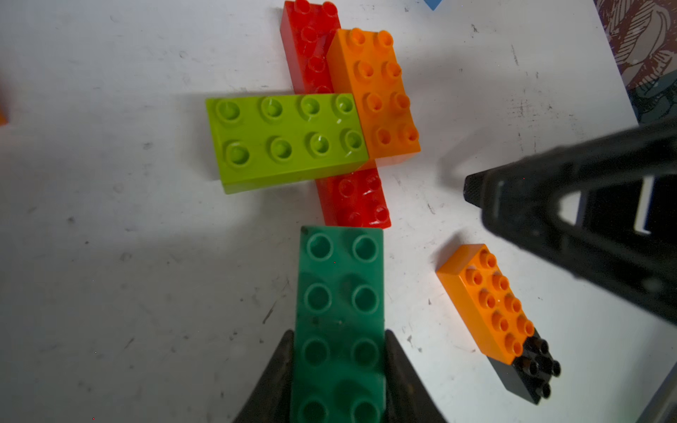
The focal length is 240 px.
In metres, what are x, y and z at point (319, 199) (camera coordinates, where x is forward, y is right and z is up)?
(0.138, -0.010, 0.004)

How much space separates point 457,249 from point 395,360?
119 mm

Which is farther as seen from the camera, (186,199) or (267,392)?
(186,199)

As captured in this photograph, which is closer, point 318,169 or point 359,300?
point 359,300

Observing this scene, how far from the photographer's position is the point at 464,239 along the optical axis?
6.91 inches

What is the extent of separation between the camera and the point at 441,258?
0.165 metres

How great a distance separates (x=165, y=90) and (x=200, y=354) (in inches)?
4.74

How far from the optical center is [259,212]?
4.98 inches

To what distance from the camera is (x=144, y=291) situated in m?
0.104

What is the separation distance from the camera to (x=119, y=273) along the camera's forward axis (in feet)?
0.334

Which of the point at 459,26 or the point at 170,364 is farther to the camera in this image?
the point at 459,26

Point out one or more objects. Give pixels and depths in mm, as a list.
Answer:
- orange brick (377, 91): 119 mm
- lime brick (285, 139): 95 mm
- dark green brick (341, 293): 81 mm

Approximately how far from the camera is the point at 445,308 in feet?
0.526

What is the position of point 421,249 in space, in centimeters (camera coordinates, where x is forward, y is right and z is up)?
(16.0, 5.7, -2.7)

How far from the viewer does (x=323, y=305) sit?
0.080m

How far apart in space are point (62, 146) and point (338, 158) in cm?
11.8

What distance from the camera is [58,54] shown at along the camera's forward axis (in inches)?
4.16

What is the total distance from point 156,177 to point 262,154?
59 millimetres
